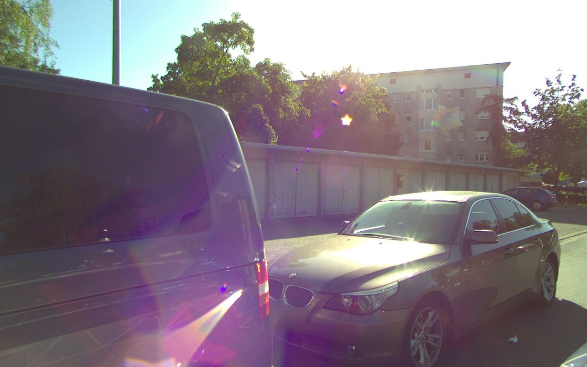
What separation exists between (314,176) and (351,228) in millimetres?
11119

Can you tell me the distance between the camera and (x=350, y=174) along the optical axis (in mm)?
17229

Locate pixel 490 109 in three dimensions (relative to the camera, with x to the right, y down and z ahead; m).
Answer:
(25.03, -8.97, 46.81)

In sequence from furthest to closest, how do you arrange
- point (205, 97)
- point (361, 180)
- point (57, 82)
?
point (361, 180), point (205, 97), point (57, 82)

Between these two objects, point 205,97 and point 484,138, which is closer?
point 205,97

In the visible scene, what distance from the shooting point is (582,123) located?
107 ft

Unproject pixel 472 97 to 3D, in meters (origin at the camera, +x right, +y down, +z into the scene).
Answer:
(23.02, -10.63, 47.29)

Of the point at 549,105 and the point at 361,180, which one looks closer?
the point at 361,180

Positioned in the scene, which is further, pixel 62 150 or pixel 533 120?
pixel 533 120

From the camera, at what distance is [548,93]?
30964mm

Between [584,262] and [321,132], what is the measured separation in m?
24.2

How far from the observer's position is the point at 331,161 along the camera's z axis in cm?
1633

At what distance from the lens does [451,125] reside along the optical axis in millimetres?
48112

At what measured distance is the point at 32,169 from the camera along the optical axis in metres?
1.27

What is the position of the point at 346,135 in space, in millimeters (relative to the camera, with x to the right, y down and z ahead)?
(4228, -3691, 29031)

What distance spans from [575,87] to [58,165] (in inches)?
1537

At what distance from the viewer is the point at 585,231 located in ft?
41.7

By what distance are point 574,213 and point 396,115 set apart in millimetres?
29433

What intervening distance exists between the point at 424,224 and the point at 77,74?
4574mm

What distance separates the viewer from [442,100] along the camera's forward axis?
1904 inches

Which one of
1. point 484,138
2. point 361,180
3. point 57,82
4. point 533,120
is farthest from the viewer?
point 484,138

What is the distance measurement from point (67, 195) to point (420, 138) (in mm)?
51387

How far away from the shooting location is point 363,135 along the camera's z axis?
32.5m
